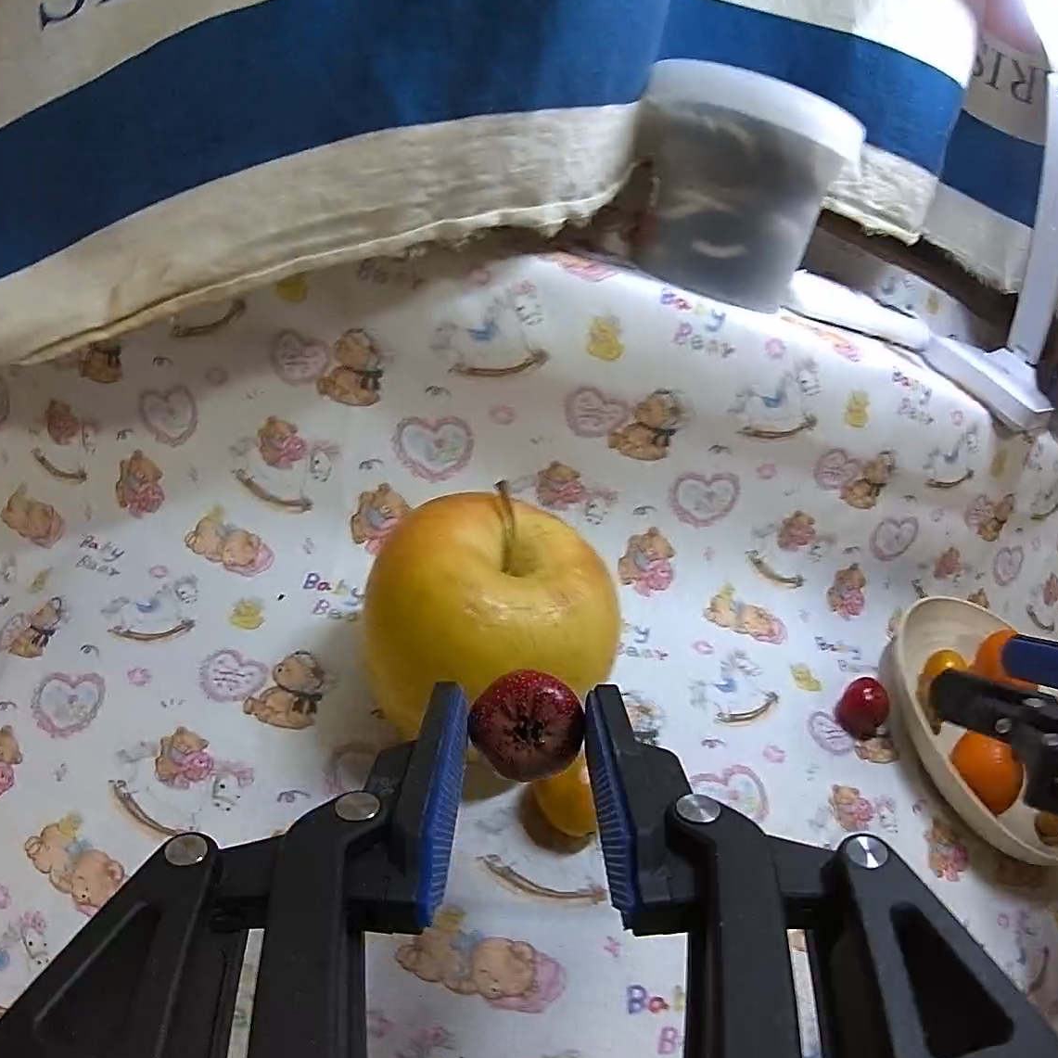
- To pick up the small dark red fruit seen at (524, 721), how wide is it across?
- 2.5 centimetres
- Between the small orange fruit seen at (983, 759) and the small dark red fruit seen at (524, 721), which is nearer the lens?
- The small dark red fruit
